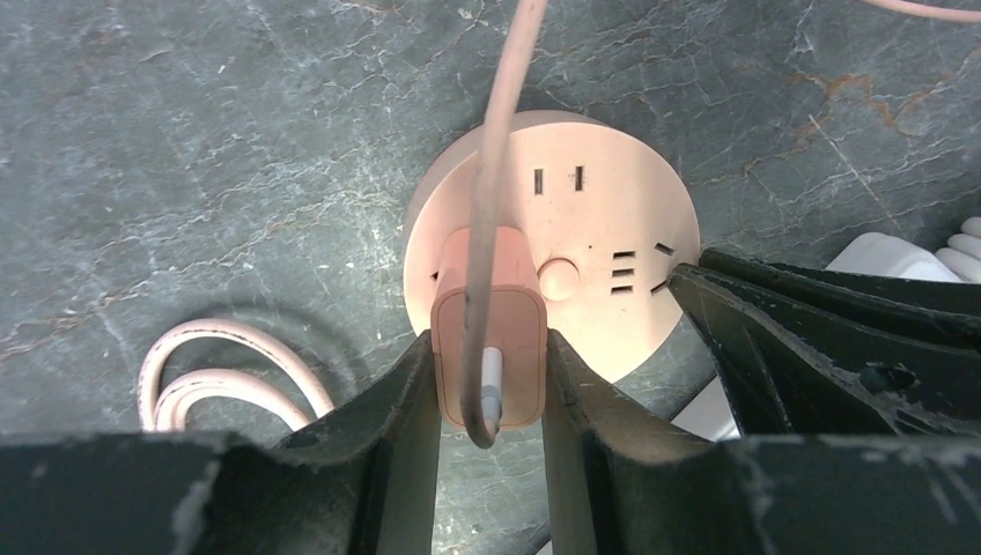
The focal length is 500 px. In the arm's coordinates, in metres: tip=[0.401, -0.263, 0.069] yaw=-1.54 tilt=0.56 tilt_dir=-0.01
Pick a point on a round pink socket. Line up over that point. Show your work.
Round pink socket: pixel (602, 220)
Spot straight below the gripper: (492, 341)
Gap right in the image ≈ 0.036 m
Gap up in the image ≈ 0.033 m
Image right, in the arm's axes = (cos(yaw), sin(yaw)) = (cos(-1.54), sin(-1.54)) = (0.031, -1.000)
Image up, in the arm's axes = (-sin(yaw), cos(yaw)) = (1.000, 0.031)
Move = gap right * image right + gap up * image up = 0.036 * (0.031, -1.000) + 0.033 * (1.000, 0.031) = (0.034, -0.035) m
Goal = tip + move = (0.401, -0.263) + (0.034, -0.035) = (0.435, -0.298) m
Distance to move = sqrt(0.034^2 + (-0.035)^2) = 0.049 m
Lined up before moving (within 0.02 m)? 0.049 >= 0.02, so no
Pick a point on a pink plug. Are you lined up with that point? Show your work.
Pink plug: pixel (521, 347)
Spot straight below the gripper: (492, 341)
Gap right in the image ≈ 0.007 m
Gap up in the image ≈ 0.011 m
Image right, in the arm's axes = (cos(yaw), sin(yaw)) = (cos(-1.54), sin(-1.54)) = (0.031, -1.000)
Image up, in the arm's axes = (-sin(yaw), cos(yaw)) = (1.000, 0.031)
Move = gap right * image right + gap up * image up = 0.007 * (0.031, -1.000) + 0.011 * (1.000, 0.031) = (0.011, -0.007) m
Goal = tip + move = (0.401, -0.263) + (0.011, -0.007) = (0.412, -0.270) m
Distance to move = sqrt(0.011^2 + (-0.007)^2) = 0.013 m
Lined up (within 0.02 m)? 0.013 < 0.02, so yes
